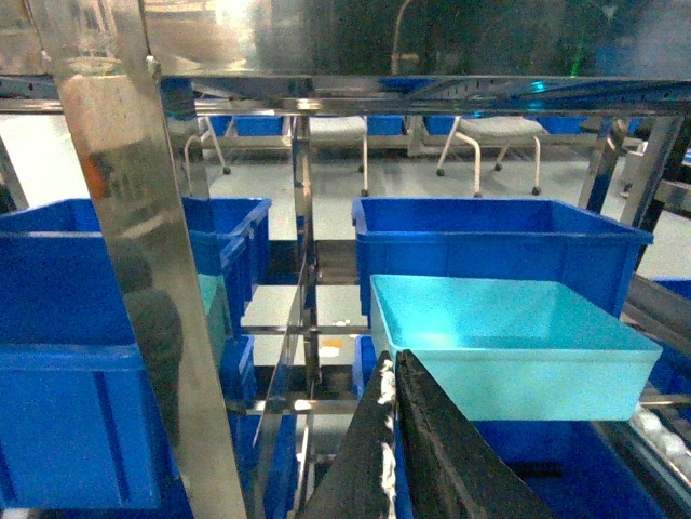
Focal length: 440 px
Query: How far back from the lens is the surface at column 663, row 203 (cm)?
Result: about 91.3cm
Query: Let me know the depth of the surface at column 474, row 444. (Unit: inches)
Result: about 2.8in
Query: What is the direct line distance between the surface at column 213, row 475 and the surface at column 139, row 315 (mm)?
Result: about 125mm
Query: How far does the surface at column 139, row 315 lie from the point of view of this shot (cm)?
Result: about 20.5cm
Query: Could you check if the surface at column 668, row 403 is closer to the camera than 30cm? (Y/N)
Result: N
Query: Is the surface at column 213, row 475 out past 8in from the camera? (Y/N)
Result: Y
